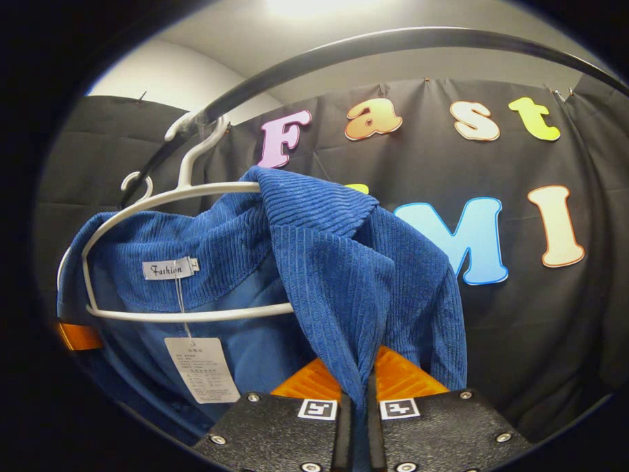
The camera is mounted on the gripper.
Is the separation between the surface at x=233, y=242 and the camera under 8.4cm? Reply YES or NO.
NO

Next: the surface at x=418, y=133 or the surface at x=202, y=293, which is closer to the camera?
The surface at x=202, y=293 sits closer.

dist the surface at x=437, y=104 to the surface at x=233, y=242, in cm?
roughly 86.9cm

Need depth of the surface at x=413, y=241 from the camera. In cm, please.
It's 13.5cm away.

